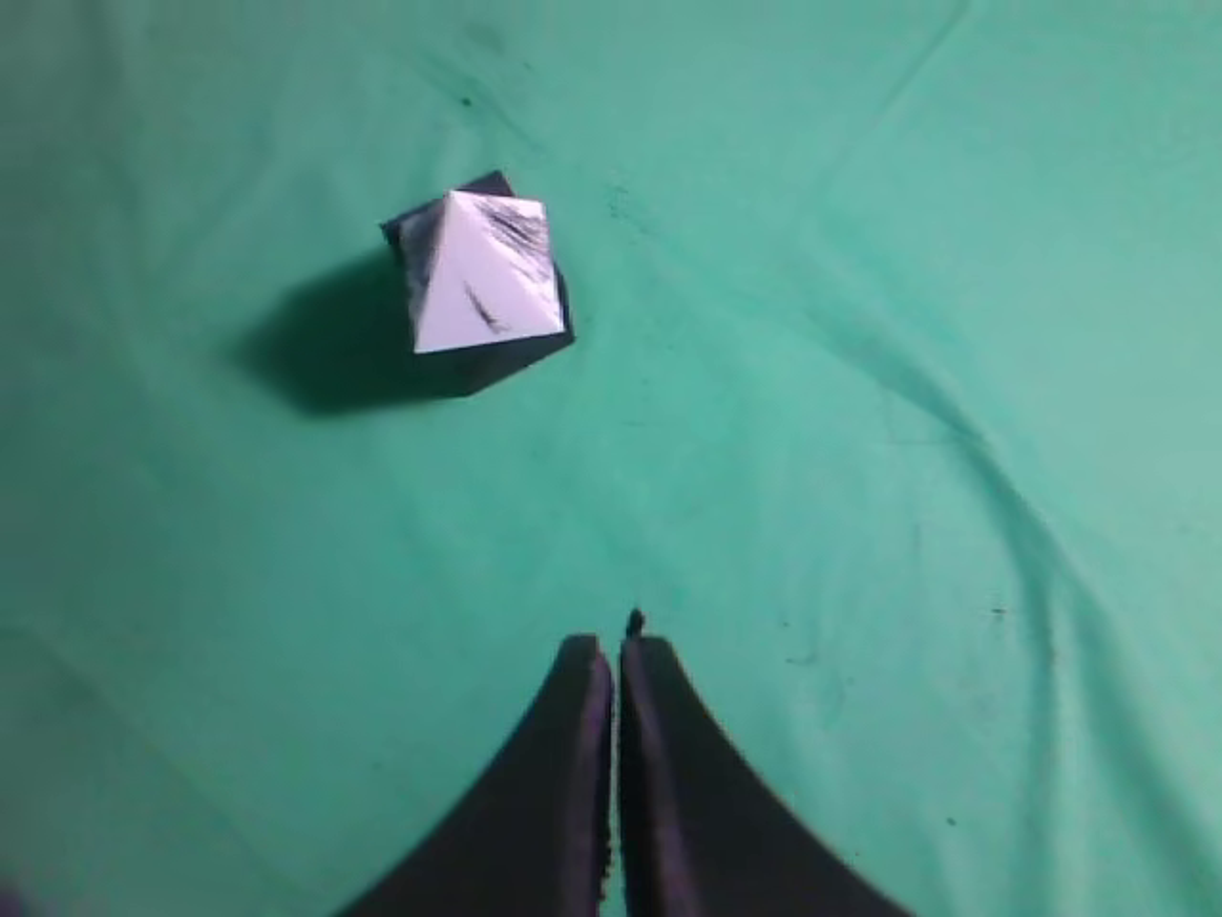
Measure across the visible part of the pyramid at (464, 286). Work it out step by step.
Physical size ≈ 6.0 cm
Opposite edges: (407, 301), (555, 265)
Apparent size = √((555 − 407)² + (301 − 265)²) = 152 px
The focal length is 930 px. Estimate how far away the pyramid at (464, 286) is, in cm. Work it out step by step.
Depth = focal length × physical size ÷ apparent size = 930 × 6.0 ÷ 152 = 36.7 cm
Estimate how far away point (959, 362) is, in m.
0.458
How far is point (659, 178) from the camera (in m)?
0.499
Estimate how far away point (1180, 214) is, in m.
0.485
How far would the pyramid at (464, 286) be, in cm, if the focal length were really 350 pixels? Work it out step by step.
Depth = focal length × physical size ÷ apparent size = 350 × 6.0 ÷ 152 = 13.8 cm
